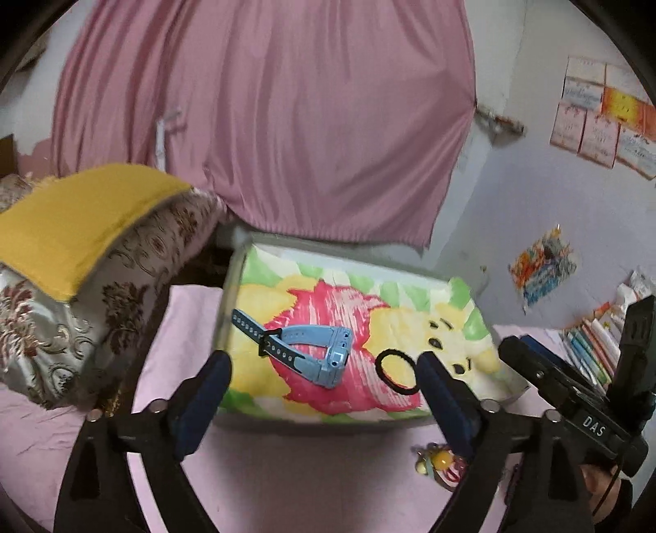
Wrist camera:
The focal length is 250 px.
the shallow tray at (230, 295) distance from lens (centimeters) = 24
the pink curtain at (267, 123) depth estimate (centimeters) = 100
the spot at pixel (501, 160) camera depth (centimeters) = 107
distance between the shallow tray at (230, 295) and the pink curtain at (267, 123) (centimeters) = 111
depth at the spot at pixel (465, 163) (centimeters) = 120
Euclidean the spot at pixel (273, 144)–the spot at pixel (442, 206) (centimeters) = 103
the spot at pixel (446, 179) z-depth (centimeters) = 123
